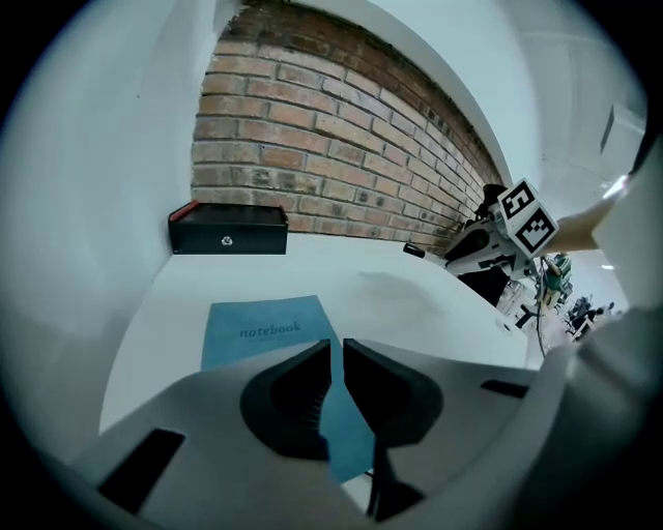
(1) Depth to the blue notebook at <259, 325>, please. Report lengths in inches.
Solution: Approx. 6.6 in
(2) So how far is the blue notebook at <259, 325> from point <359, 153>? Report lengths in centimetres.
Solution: Approx. 51.1 cm
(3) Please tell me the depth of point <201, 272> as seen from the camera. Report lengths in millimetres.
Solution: Approx. 223 mm
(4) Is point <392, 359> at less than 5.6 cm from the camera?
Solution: No
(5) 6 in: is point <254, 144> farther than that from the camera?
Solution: Yes
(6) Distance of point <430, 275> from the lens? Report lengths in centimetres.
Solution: Approx. 44.0 cm
